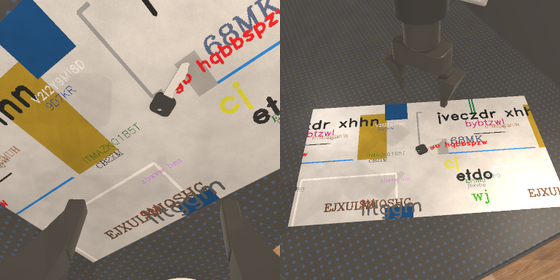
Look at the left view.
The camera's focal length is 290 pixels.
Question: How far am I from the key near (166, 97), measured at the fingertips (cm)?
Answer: About 11.9 cm straight-line.

